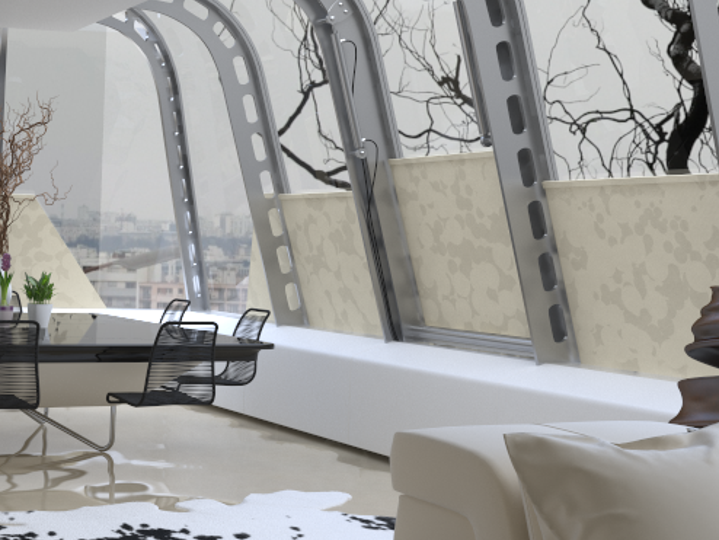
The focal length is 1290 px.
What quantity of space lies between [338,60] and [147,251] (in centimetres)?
387

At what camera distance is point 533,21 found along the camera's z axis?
703cm

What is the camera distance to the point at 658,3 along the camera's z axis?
628cm

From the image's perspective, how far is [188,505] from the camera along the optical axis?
21.1 feet

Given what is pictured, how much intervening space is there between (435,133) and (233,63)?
2.56 metres

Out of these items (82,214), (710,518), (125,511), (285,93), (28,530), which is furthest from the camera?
(82,214)

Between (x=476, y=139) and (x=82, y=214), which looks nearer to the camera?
(x=476, y=139)

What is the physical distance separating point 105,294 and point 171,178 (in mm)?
1283

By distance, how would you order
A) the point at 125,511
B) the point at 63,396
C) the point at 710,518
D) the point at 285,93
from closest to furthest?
the point at 710,518, the point at 125,511, the point at 63,396, the point at 285,93

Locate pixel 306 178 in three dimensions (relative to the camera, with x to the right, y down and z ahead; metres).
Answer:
(-0.40, -0.68, 9.56)

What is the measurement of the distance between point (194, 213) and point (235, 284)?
792mm

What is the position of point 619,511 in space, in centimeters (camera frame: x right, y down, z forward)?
(54, 51, 279)

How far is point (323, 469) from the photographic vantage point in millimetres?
7803

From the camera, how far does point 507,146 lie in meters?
7.14

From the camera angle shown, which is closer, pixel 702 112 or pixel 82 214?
pixel 702 112

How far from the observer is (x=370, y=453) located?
8.52m

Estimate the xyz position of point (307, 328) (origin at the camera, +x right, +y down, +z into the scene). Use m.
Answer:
(-0.39, 0.44, 9.69)

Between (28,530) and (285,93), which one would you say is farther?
(285,93)

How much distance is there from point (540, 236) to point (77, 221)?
17.0ft

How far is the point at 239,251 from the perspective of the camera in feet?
35.6

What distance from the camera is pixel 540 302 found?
7.29 metres

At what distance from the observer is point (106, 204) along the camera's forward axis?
11.2 metres

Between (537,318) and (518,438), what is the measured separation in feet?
14.4
